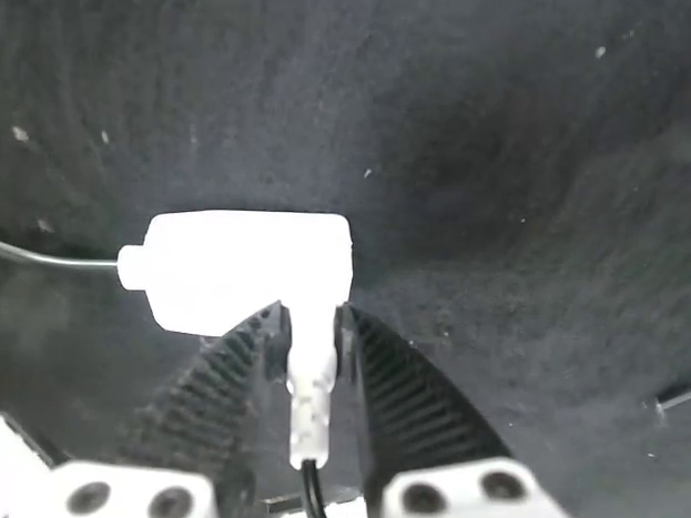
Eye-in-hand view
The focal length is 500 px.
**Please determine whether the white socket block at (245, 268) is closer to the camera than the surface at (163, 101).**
No

